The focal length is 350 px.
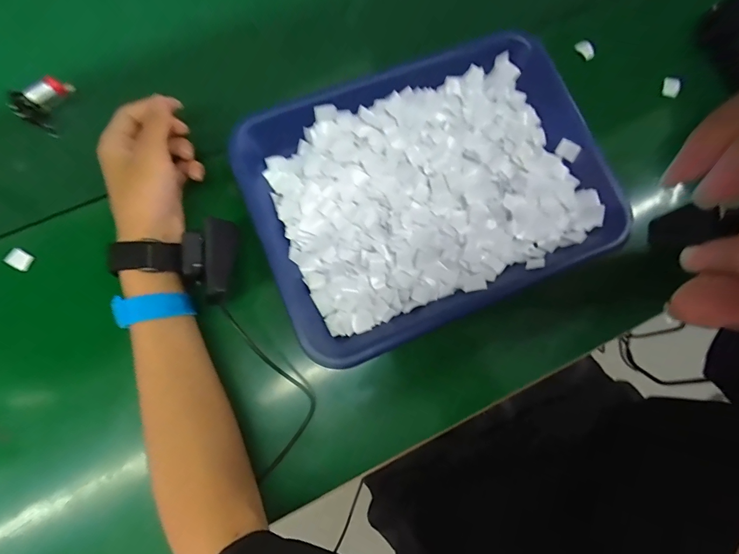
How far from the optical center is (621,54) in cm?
59.6

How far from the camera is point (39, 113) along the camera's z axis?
1.137 ft

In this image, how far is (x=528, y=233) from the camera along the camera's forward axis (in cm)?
35.7

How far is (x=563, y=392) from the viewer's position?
1.252ft

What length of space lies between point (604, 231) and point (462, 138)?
168 mm

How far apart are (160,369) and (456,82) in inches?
15.15

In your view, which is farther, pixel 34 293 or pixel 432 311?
pixel 34 293

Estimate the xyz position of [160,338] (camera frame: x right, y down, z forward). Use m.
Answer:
(-0.159, 0.047, 0.270)

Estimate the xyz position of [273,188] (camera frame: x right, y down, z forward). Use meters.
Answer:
(-0.094, -0.087, 0.350)

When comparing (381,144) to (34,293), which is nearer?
(381,144)

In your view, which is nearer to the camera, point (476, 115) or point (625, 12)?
point (476, 115)

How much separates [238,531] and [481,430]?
23.7 cm

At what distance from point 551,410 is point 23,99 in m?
0.60

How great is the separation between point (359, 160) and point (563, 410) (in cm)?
32.9

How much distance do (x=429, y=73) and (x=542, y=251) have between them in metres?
0.21

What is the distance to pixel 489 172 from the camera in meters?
0.36

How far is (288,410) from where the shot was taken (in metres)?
0.34

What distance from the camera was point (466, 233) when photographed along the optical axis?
0.34 meters

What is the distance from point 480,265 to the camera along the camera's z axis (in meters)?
0.34

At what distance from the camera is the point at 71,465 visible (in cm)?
49.9

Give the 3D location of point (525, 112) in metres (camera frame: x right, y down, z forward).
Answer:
(0.169, -0.178, 0.383)
